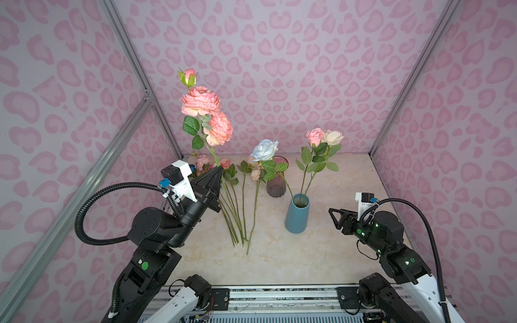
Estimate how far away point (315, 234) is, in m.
0.914
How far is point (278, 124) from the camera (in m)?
1.110
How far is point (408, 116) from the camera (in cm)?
96.9
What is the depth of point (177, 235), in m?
0.427
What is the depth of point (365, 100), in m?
0.997
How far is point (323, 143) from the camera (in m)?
0.689
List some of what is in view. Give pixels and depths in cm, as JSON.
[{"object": "pink peony flower stem", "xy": [202, 160], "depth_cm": 104.6}]
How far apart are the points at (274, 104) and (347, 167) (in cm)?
55.9
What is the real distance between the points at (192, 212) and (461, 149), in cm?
91.3
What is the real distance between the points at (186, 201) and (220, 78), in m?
0.683
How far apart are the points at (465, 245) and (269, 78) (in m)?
0.992
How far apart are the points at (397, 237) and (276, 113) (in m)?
0.775
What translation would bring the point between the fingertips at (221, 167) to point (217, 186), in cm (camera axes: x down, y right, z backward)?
4.7, -0.6, 1.0
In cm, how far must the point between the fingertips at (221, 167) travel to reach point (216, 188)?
5.6
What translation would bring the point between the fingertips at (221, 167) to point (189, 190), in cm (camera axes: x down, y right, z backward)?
5.2, -4.8, 8.3
